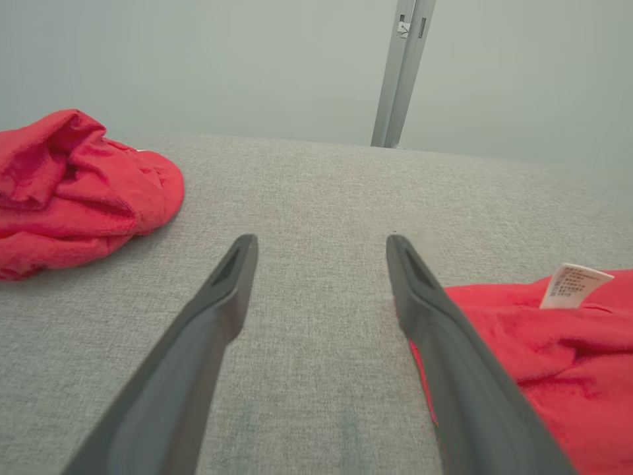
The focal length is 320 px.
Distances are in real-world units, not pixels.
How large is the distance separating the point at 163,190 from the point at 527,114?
2.595 feet

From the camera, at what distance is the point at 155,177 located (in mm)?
240

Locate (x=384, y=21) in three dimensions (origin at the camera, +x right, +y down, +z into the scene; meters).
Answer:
(0.129, -0.408, 0.588)

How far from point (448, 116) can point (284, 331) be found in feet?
2.29

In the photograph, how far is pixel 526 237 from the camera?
0.27m

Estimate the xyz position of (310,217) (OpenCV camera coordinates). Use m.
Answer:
(-0.005, -0.017, 0.268)

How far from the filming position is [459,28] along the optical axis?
0.61 metres

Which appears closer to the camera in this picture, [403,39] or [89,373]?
[89,373]

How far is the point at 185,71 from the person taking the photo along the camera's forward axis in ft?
2.07

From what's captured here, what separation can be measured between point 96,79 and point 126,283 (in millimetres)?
651

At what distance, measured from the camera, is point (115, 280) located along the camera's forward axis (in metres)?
0.20

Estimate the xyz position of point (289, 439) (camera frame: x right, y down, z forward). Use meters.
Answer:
(-0.013, 0.093, 0.149)

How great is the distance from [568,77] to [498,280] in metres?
0.70

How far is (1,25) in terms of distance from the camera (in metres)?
0.56

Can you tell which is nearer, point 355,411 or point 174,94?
point 355,411

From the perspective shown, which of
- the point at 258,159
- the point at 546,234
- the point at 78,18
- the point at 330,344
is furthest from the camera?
the point at 78,18

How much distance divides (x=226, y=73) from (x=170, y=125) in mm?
175

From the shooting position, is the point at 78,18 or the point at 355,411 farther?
the point at 78,18

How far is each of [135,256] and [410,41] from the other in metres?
0.64

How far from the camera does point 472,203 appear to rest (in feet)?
1.01

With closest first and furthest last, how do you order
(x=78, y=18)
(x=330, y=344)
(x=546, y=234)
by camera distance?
(x=330, y=344) → (x=546, y=234) → (x=78, y=18)

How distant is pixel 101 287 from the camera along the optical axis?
0.649ft

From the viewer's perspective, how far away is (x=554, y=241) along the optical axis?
10.70 inches
